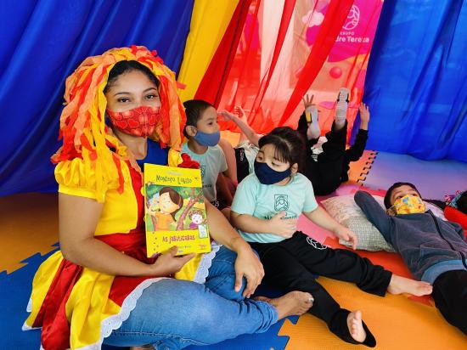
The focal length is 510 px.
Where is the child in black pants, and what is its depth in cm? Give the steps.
Location: (299, 251)
Opposite edges: (255, 160), (375, 342)
Apparent size = sqrt((375 - 255)**2 + (342 - 160)**2) = 218 px
Actual size ~ 70.3 cm
Distance from the camera = focal length * actual size / apparent size = 510 * 70.3 / 218 = 164.5 cm
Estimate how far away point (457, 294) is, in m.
1.51
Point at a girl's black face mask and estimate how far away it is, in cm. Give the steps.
Location: (269, 173)
Opposite edges: (255, 171), (289, 176)
Apparent size = sqrt((289 - 255)**2 + (176 - 171)**2) = 34 px
Actual size ~ 10.9 cm
Distance from the camera = focal length * actual size / apparent size = 510 * 10.9 / 34 = 163.5 cm
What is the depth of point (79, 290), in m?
1.27
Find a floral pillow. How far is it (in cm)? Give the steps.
Location: (361, 221)
Opposite edges: (321, 203), (445, 219)
Apparent size = sqrt((445 - 321)**2 + (219 - 203)**2) = 125 px
Actual size ~ 48.9 cm
Distance from the camera = focal length * actual size / apparent size = 510 * 48.9 / 125 = 199.5 cm
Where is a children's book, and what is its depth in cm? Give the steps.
Location: (175, 211)
Opposite edges: (166, 166), (183, 254)
Apparent size = sqrt((183 - 166)**2 + (254 - 166)**2) = 90 px
Actual size ~ 24.4 cm
Distance from the camera = focal length * actual size / apparent size = 510 * 24.4 / 90 = 138.3 cm
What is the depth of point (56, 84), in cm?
159.2
